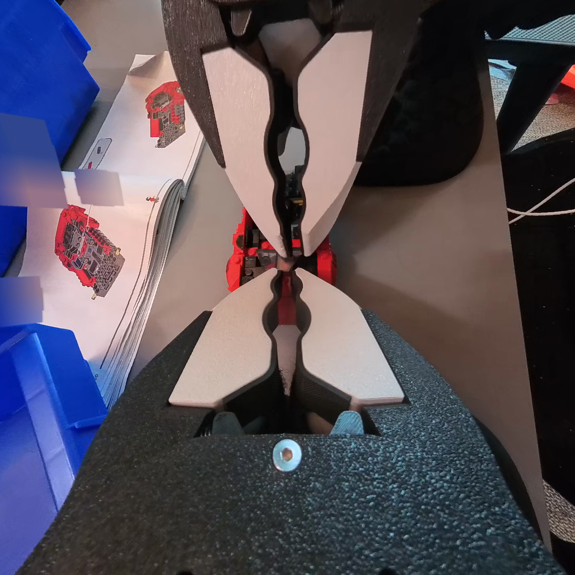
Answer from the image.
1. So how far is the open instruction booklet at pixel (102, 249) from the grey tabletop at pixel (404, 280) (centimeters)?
approx. 23.7cm
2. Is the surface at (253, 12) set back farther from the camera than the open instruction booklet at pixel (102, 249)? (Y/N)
N
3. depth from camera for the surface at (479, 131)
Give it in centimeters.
approx. 17.6cm
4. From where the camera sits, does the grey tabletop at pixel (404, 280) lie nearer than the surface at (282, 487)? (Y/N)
N
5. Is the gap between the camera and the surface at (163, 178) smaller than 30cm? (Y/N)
Y
